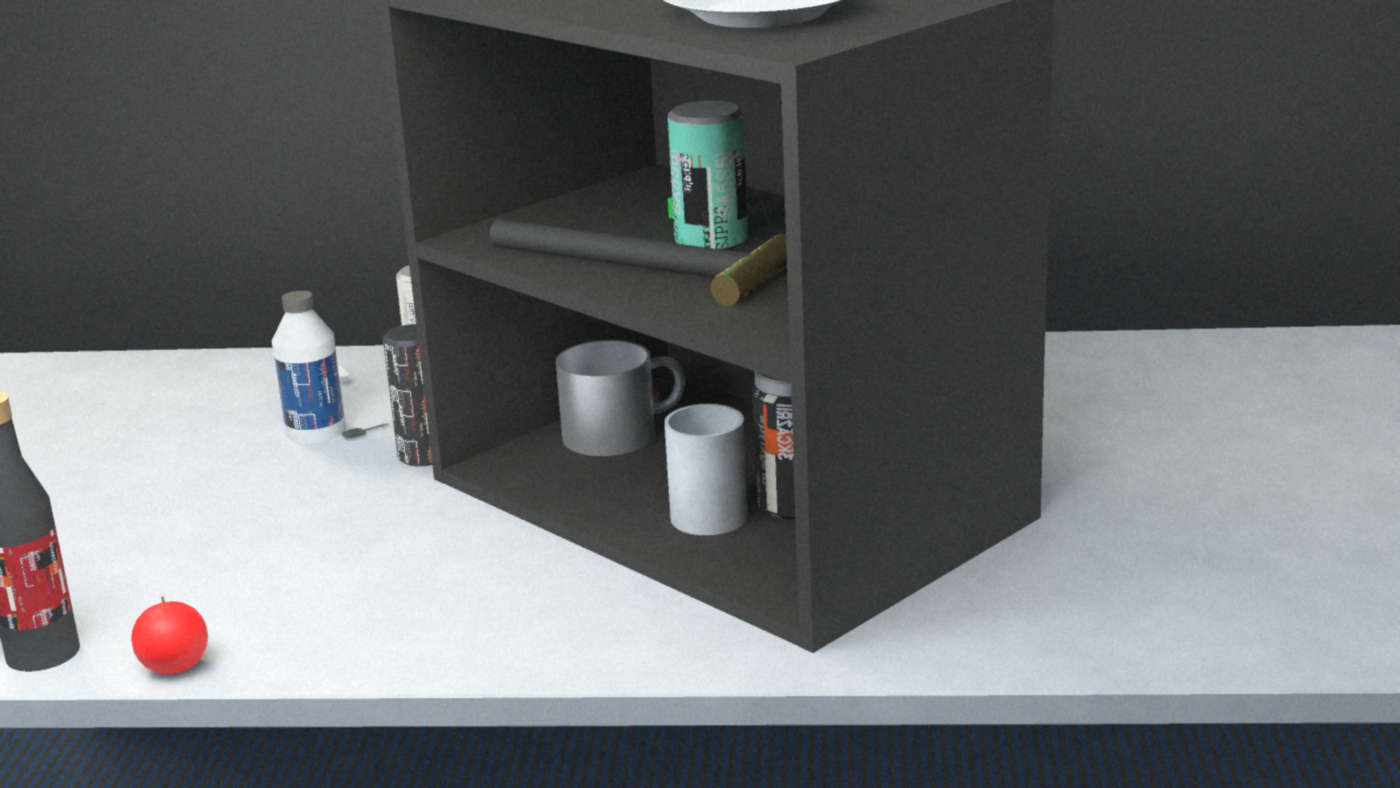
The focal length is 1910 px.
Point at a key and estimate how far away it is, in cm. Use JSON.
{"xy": [360, 432], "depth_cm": 196.9}
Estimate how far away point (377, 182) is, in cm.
233.2
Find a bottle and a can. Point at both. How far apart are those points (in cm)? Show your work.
Bottle: at (307, 373), depth ≈ 192.7 cm
Can: at (708, 174), depth ≈ 166.0 cm
Offset in the image plane ≈ 43.7 cm
Depth offset = 192.7 - 166.0 = 26.7 cm
Distance = √(offset in the image plane² + depth offset²) = √(43.7² + 26.7²) = 51.2 cm
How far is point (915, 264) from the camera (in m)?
1.501
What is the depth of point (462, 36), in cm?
173.5
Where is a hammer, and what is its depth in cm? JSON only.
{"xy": [652, 255], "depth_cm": 164.1}
